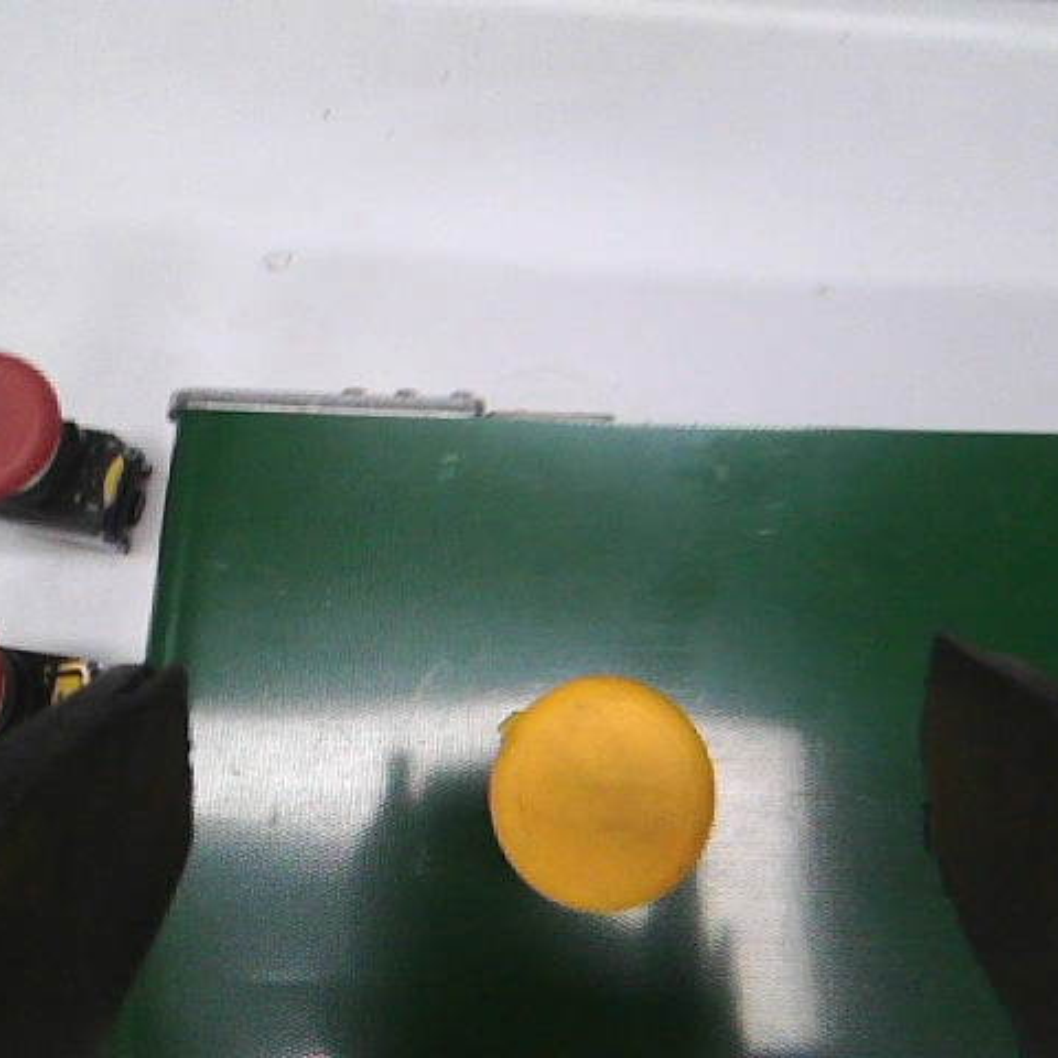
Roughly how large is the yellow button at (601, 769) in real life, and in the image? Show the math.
Actual span ≈ 3.3 cm
Edges: (601, 675), (601, 911)
Apparent span = 911 - 675 = 236 px
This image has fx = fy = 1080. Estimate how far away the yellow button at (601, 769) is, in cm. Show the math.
Depth = focal length × actual span / apparent span = 1080 × 3.3 / 236 = 15.1 cm
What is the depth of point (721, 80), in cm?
38.1
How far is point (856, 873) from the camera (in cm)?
24.5
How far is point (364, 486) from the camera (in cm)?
26.5
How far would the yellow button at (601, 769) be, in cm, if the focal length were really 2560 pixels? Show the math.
Depth = focal length × actual span / apparent span = 2560 × 3.3 / 236 = 35.8 cm
